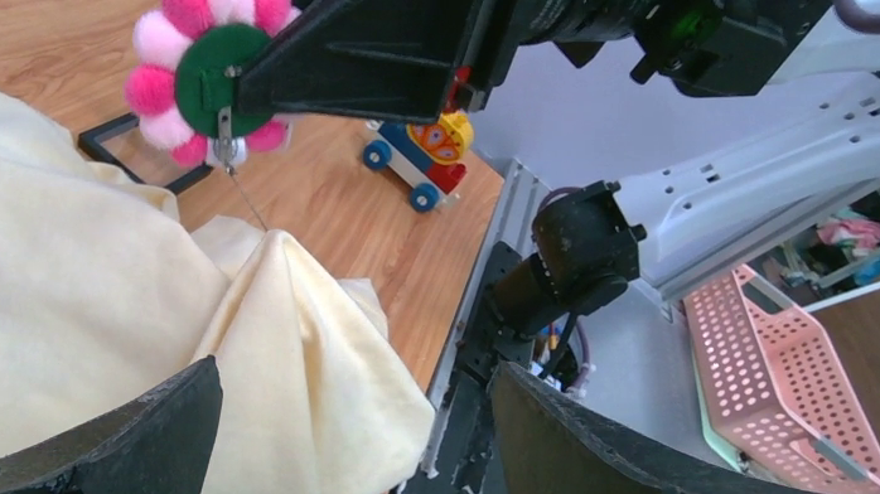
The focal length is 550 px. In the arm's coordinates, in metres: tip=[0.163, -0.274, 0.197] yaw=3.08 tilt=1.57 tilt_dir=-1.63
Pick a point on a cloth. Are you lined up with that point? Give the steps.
Cloth: pixel (46, 290)
Going straight down, the gripper lands at: (275, 447)
Offset right in the image ≈ -0.088 m
Offset up in the image ≈ 0.051 m
Image right, in the arm's axes = (cos(yaw), sin(yaw)) = (cos(3.08), sin(3.08)) = (-0.998, 0.062)
Image up, in the arm's axes = (-sin(yaw), cos(yaw)) = (-0.062, -0.998)
Move = offset right × image right + offset up × image up = -0.088 × (-0.998, 0.062) + 0.051 × (-0.062, -0.998) = (0.085, -0.056) m
Goal = tip + move = (0.163, -0.274) + (0.085, -0.056) = (0.248, -0.330) m
Distance to move = √(0.085² + (-0.056)²) = 0.102 m
Lined up (within 0.02 m)? 0.102 ≥ 0.02, so no
